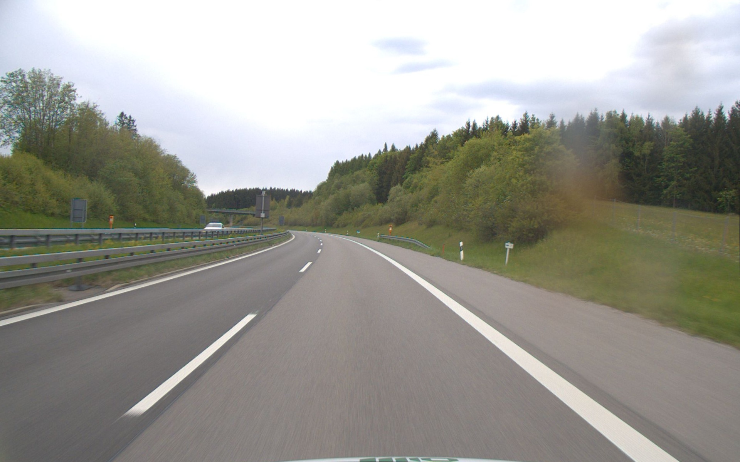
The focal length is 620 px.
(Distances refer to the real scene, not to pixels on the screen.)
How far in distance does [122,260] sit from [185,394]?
12753 mm

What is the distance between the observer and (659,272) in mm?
19200

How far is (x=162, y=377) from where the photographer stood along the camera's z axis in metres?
6.42

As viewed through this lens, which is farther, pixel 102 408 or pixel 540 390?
pixel 540 390

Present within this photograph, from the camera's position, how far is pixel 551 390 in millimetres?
6013

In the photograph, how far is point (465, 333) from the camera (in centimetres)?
923

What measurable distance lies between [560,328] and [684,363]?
8.33 feet

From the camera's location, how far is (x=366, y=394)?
5.86m

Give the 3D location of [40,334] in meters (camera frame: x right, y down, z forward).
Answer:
(-4.97, 1.51, 9.22)

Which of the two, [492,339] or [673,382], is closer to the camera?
[673,382]

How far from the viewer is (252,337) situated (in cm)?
879

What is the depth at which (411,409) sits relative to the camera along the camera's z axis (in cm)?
536

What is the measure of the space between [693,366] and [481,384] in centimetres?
272

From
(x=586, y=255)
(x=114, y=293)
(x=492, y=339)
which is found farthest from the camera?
(x=586, y=255)

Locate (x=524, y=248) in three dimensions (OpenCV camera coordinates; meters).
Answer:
(8.46, 1.18, 35.46)

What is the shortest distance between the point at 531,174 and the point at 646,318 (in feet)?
90.6

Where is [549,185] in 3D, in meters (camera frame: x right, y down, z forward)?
(10.33, -2.35, 36.99)

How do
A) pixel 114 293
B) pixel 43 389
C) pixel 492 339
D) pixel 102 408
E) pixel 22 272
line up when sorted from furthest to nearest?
pixel 114 293
pixel 22 272
pixel 492 339
pixel 43 389
pixel 102 408

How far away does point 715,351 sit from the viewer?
7865 millimetres

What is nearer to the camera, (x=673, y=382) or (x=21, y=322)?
(x=673, y=382)

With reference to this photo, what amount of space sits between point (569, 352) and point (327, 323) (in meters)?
4.05

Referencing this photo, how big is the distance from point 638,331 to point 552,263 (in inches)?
717

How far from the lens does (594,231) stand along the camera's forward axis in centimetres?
3359
